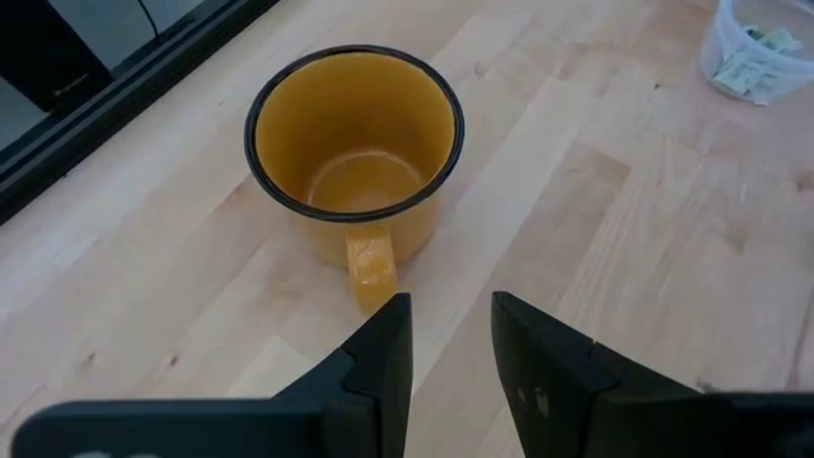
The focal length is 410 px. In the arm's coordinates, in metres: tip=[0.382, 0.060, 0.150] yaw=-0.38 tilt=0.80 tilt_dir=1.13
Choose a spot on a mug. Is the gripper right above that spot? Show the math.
Mug: pixel (354, 121)
Spot straight below the gripper: (411, 378)
Gap right in the image ≈ -0.042 m
Gap up in the image ≈ 0.158 m
Image right, in the arm's axes = (cos(yaw), sin(yaw)) = (cos(-0.38), sin(-0.38)) = (0.929, -0.371)
Image up, in the arm's axes = (-sin(yaw), cos(yaw)) = (0.371, 0.929)
Move = gap right × image right + gap up × image up = -0.042 × (0.929, -0.371) + 0.158 × (0.371, 0.929) = (0.020, 0.162) m
Target = tip + move = (0.382, 0.060) + (0.020, 0.162) = (0.402, 0.222) m
Length of the move = √(0.020² + 0.162²) = 0.163 m
Lined up (within 0.02 m)? 0.163 ≥ 0.02, so no
